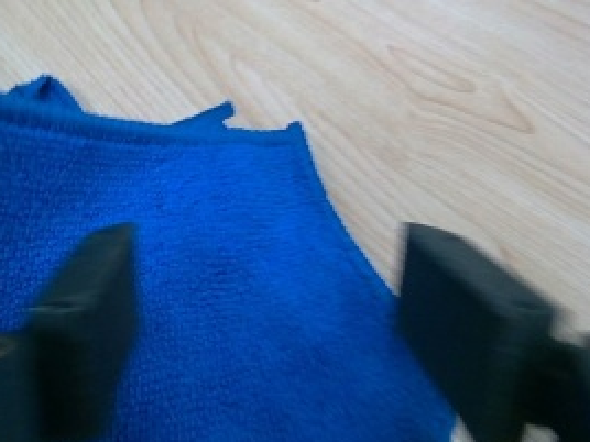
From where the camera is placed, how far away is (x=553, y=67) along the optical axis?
20.1cm

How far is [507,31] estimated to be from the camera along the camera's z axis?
0.683ft

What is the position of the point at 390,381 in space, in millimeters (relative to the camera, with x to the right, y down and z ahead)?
(21, 37, 112)

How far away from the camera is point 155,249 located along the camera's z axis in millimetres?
127

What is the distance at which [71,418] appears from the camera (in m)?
0.064

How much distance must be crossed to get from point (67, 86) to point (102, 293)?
0.433ft

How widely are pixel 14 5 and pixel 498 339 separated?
0.217 metres

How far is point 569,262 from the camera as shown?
16.0cm

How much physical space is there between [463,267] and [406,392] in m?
0.043

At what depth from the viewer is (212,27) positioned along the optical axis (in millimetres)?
193

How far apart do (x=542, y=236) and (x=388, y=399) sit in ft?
0.281

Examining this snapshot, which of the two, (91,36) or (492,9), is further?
(492,9)

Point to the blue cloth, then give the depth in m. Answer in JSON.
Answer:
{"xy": [212, 284], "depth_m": 0.129}

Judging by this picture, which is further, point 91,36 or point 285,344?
point 91,36

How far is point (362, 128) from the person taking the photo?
17.6 cm

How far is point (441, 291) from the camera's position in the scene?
0.082m

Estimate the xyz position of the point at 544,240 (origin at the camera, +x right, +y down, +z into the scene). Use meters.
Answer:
(0.077, 0.006, 0.162)

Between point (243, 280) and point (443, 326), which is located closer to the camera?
point (443, 326)
